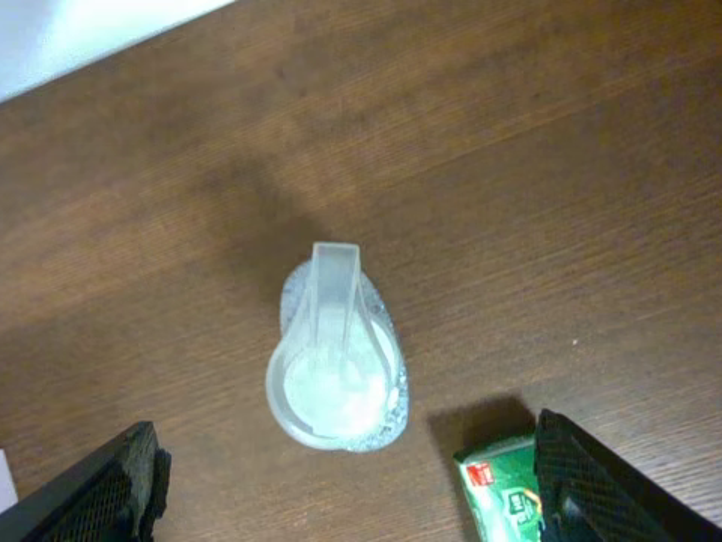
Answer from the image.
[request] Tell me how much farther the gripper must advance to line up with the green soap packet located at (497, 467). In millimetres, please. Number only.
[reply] 120
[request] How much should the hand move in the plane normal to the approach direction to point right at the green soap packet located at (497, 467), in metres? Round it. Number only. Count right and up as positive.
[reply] +0.09, -0.13
